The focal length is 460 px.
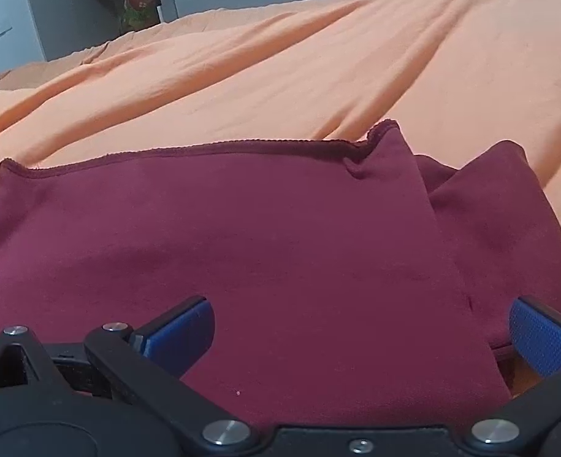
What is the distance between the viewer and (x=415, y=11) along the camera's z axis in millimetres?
619

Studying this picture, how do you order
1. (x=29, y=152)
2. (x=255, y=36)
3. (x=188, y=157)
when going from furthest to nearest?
(x=255, y=36), (x=29, y=152), (x=188, y=157)

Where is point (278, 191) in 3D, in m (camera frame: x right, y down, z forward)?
(-0.002, -0.026, 0.326)

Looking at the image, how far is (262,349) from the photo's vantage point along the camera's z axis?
22.0 centimetres

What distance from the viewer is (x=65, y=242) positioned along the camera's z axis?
0.326 meters

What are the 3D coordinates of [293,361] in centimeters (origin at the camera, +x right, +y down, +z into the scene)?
(0.5, 6.3, 21.2)

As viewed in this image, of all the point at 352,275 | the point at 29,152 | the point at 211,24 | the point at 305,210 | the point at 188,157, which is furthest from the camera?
the point at 211,24

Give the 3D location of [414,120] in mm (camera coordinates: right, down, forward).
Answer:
(116, -95, 380)

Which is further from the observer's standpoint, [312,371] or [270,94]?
[270,94]

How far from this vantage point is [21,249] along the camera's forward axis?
0.332m

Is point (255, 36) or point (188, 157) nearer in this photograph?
point (188, 157)

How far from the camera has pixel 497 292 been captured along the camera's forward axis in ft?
0.679

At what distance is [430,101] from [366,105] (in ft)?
0.197

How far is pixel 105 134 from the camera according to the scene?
1.670 ft

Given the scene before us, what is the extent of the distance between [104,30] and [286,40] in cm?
325.0

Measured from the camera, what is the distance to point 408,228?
0.266 metres

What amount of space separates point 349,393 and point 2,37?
9.662 ft

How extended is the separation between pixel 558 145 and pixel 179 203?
0.289 meters

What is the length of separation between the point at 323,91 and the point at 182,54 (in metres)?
0.356

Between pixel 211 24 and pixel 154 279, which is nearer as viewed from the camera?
pixel 154 279

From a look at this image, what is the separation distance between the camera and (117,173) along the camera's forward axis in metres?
0.368

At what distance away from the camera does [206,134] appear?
455 mm

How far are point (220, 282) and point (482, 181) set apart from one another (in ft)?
0.542
